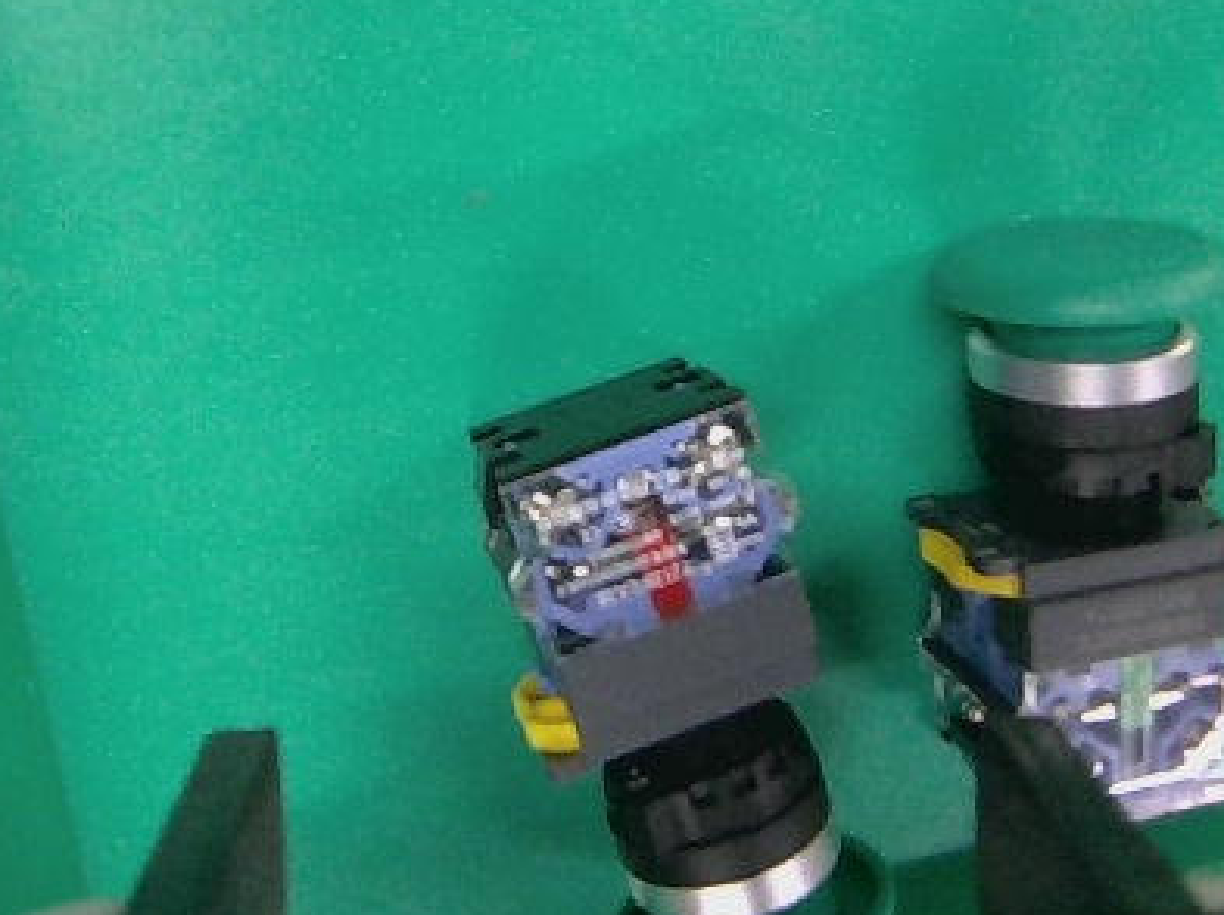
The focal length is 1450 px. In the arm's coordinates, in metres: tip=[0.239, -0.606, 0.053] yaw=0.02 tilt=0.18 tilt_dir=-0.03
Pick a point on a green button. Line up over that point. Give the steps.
Green button: at (649, 589)
Going straight down, the gripper lands at: (586, 710)
Gap right in the image ≈ 0.008 m
Gap up in the image ≈ 0.015 m
Image right, in the arm's axes = (cos(yaw), sin(yaw)) = (cos(0.02), sin(0.02)) = (1.000, 0.020)
Image up, in the arm's axes = (-sin(yaw), cos(yaw)) = (-0.020, 1.000)
Move = gap right × image right + gap up × image up = 0.008 × (1.000, 0.020) + 0.015 × (-0.020, 1.000) = (0.008, 0.015) m
Target = tip + move = (0.239, -0.606) + (0.008, 0.015) = (0.247, -0.591) m
Distance to move = √(0.008² + 0.015²) = 0.017 m
Lined up before the move (within 0.02 m)? 0.017 < 0.02, so yes
